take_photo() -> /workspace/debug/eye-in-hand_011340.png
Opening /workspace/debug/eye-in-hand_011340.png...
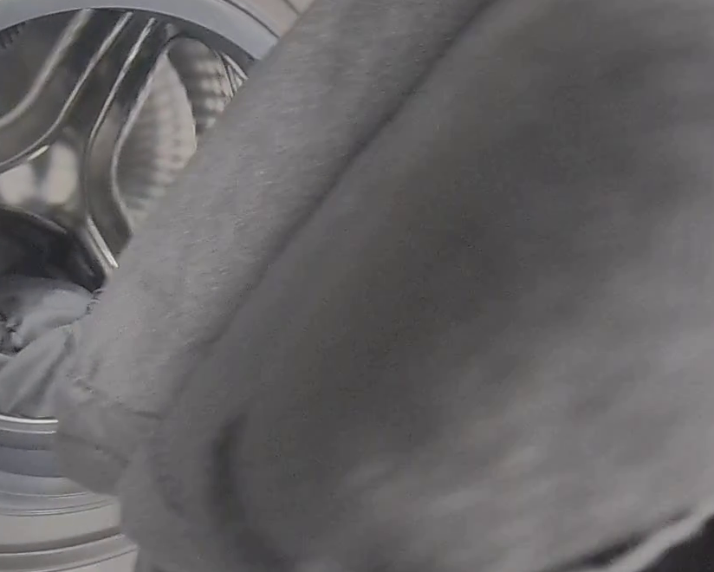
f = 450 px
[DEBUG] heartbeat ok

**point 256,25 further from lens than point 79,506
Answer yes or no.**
No.

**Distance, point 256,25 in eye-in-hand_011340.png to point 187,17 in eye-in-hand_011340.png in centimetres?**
3.6

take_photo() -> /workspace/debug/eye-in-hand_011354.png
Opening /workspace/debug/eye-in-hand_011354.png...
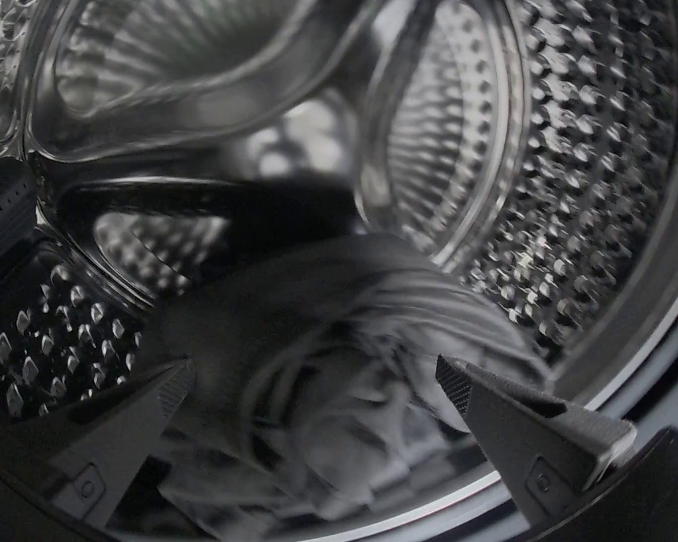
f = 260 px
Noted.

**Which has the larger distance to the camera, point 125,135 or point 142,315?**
point 142,315

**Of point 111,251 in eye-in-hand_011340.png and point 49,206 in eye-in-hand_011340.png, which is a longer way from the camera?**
point 111,251 in eye-in-hand_011340.png

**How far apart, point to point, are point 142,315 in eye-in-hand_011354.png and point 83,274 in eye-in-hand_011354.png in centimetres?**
7.6

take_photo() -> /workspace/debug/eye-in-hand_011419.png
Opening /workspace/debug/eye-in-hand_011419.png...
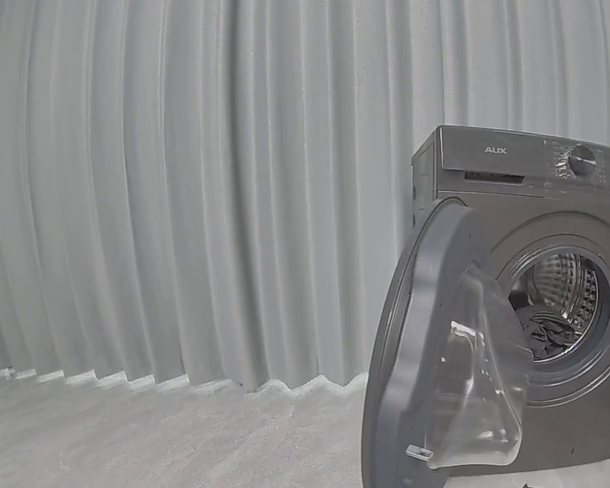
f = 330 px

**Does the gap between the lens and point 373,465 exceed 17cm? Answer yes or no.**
Yes.

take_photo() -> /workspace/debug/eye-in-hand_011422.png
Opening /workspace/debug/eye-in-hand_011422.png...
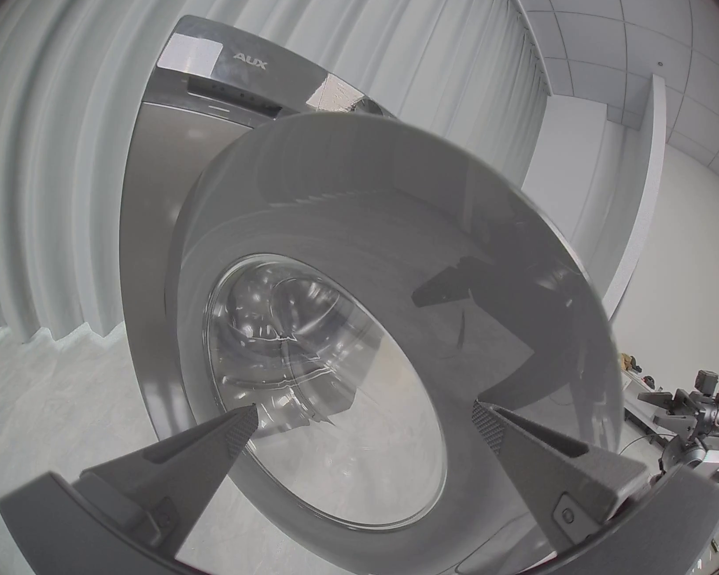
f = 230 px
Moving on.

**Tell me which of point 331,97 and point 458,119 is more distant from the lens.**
point 458,119

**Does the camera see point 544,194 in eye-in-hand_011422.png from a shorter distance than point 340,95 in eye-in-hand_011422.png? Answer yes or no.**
No.

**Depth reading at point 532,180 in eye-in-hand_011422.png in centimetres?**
198.0

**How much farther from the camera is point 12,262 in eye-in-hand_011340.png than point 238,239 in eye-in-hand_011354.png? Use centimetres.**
19.2

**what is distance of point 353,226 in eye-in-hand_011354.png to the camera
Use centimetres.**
23.3

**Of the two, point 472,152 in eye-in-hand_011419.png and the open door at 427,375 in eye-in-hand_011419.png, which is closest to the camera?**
open door at 427,375 in eye-in-hand_011419.png

